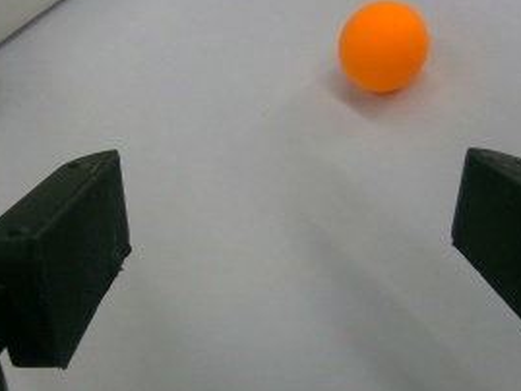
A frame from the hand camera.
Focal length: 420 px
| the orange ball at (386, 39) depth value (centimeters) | 18 |
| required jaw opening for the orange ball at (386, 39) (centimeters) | 4 |
